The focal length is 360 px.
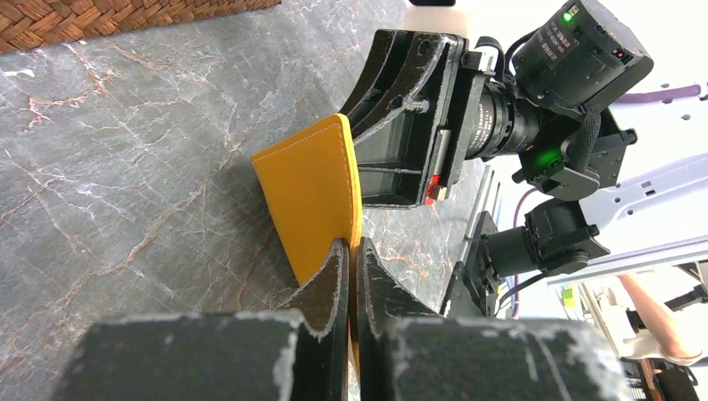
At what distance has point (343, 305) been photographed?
8.4 cm

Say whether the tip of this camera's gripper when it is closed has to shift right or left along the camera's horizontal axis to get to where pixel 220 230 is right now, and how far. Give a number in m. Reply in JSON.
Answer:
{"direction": "left", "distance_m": 0.073}

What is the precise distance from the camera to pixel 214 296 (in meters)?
0.179

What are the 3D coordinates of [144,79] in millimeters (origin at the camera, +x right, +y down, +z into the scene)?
(-113, -64, 188)

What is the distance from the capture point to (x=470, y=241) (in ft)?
1.649

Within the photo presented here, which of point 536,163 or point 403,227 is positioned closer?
point 536,163

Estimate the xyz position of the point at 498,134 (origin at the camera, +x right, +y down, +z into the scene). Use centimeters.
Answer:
(9.4, -4.6, 24.6)

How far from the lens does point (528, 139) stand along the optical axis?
0.901ft

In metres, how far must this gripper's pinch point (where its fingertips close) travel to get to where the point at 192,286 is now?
0.084

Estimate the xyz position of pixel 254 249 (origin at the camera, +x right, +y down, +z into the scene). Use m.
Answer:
(-0.061, 0.028, 0.208)

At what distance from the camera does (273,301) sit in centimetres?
20.6

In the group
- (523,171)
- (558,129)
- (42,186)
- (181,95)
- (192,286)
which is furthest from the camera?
(523,171)

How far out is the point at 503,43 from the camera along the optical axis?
2.167 ft

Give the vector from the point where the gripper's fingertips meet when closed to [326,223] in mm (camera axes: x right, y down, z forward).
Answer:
(-12, -9, 2)

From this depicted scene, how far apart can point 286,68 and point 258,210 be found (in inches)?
5.34

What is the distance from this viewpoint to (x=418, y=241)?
0.376 m

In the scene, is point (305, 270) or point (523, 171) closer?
point (305, 270)

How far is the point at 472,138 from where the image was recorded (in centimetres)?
23.2

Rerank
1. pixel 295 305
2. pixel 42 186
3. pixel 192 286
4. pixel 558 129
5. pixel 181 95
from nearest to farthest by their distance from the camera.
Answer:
pixel 295 305 < pixel 42 186 < pixel 192 286 < pixel 181 95 < pixel 558 129

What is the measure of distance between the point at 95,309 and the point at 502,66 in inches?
10.42

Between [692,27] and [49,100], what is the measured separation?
0.806 m

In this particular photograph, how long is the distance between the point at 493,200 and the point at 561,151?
0.425 m

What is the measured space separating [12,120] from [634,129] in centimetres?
37.3

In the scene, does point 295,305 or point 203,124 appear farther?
point 203,124

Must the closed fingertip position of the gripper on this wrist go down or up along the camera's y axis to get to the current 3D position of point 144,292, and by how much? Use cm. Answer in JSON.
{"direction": "down", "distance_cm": 2.1}

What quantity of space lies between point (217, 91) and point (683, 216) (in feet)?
1.482

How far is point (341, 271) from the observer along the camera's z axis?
10.6cm
